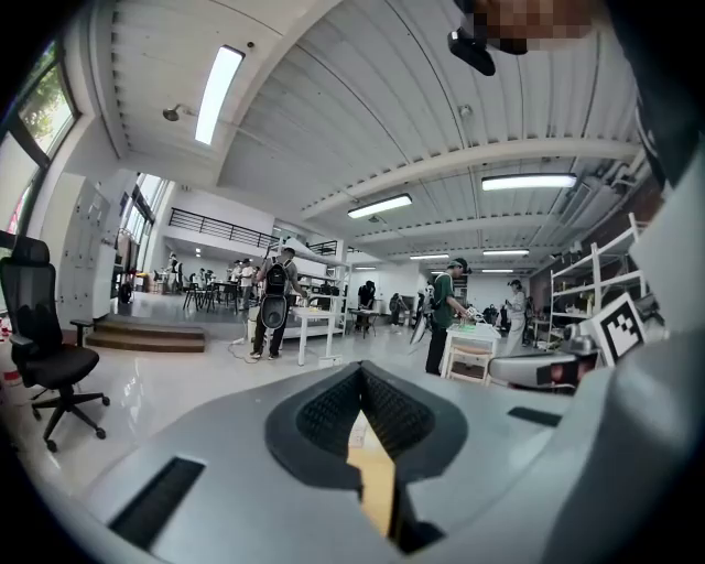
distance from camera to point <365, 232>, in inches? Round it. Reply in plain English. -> The depth of point <365, 232> is 181 in.
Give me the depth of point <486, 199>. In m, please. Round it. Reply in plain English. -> Looking through the camera, point <486, 199> is about 2.29 m away.
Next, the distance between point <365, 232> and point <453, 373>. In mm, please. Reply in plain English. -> Point <365, 232> and point <453, 373> sit about 4015 mm from each other.
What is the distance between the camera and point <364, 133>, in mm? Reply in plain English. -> The depth of point <364, 133> is 1552 mm.
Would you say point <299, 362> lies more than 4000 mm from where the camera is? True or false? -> false
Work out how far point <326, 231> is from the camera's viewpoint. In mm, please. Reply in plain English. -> Point <326, 231> has a depth from the camera of 4245 mm.
